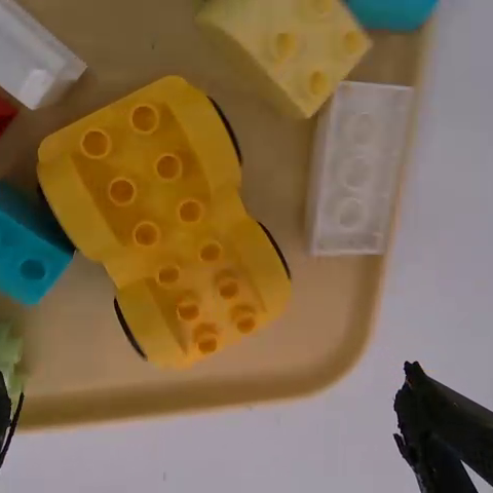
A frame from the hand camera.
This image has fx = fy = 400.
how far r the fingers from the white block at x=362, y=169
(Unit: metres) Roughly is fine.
0.11m.
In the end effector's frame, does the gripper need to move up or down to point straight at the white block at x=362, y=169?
Up.
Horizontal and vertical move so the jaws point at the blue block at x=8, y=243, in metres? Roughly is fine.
Left by 0.06m, then up by 0.02m.
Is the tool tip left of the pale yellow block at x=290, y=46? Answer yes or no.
Yes.
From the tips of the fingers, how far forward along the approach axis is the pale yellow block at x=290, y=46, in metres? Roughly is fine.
0.07m.
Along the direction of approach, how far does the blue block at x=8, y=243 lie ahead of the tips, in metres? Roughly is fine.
0.03m.
